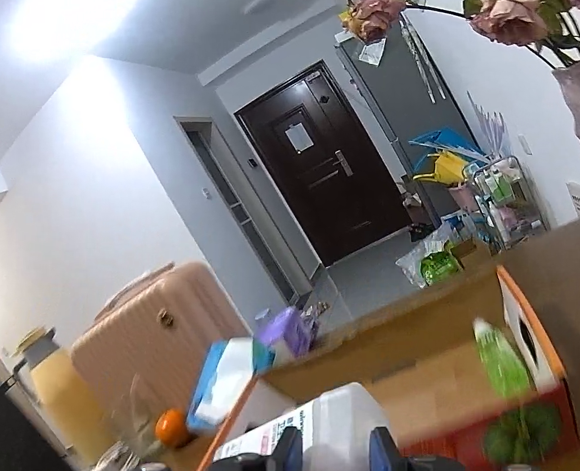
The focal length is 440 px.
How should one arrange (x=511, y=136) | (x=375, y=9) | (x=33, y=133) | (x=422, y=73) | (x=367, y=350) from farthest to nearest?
1. (x=33, y=133)
2. (x=422, y=73)
3. (x=511, y=136)
4. (x=367, y=350)
5. (x=375, y=9)

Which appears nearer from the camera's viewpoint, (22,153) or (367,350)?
(367,350)

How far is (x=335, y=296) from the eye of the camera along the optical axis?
13.043 feet

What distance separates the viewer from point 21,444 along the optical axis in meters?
0.546

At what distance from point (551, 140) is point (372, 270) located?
9.337 ft

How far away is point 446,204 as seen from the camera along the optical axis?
119.12 inches

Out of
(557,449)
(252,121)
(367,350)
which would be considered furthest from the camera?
(252,121)

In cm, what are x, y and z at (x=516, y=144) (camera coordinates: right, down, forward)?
(103.6, -47.6, 184.0)

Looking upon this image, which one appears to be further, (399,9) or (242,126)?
(242,126)

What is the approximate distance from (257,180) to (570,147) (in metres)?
3.832

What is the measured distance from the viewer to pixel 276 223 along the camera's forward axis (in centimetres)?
470.6

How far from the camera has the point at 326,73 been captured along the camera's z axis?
4.712 m

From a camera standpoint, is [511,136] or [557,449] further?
[511,136]

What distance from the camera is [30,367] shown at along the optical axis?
0.787 meters

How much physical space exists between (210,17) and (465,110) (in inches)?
92.07

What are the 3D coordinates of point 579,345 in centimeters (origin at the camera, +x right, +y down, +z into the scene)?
(26.9, 9.0, 33.3)

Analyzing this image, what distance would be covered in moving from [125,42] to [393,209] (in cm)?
331.1

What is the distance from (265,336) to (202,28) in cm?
373.4

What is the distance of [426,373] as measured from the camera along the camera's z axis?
44.3 centimetres

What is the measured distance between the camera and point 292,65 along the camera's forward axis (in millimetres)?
4765

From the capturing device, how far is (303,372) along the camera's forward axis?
51.3 centimetres

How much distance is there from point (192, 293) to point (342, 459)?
59.2cm

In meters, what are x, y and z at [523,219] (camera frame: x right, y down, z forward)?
(1.130, -0.127, 1.939)
